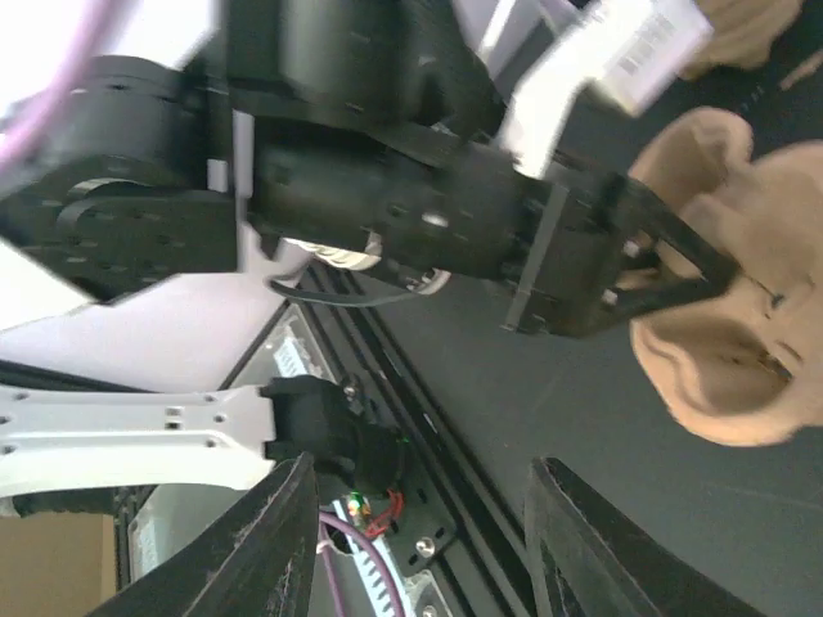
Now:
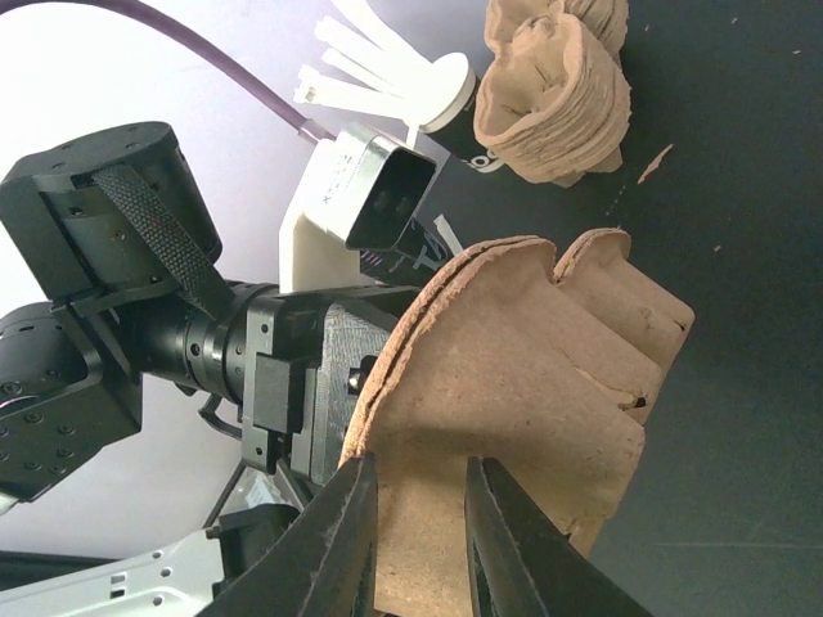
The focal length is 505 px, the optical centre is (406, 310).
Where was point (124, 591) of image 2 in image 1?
[179, 426]
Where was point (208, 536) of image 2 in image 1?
[260, 394]
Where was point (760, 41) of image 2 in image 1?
out of view
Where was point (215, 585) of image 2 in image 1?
[265, 443]
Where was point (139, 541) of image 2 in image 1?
[178, 373]
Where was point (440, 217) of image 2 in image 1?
hidden
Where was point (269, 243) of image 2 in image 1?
hidden
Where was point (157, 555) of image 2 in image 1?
[210, 399]
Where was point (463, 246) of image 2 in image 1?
hidden
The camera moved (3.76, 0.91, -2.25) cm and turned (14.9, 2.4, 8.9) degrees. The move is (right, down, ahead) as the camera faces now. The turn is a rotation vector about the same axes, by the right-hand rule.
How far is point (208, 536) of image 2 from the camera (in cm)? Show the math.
Same point in image 1: (260, 394)
Lens distortion: small
Without the rotation = (260, 394) rotated by (-14.9, -2.4, -8.9) degrees = (250, 567)
Disparity in x = 250 - 208 = 42 px
Pixels from centre = 250 - 406 = -156 px
Depth = (focal length · move right - pixels from centre · move ahead) / disparity = (505 · 3.76 - (-156) · (-2.25)) / 42 = (1898.8 - 351) / 42 = 1547.8 / 42 = 36.9 cm
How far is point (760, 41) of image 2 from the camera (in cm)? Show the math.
Same point in image 1: out of view, so can't triangulate
Depth by eye ≈ 39.9 cm
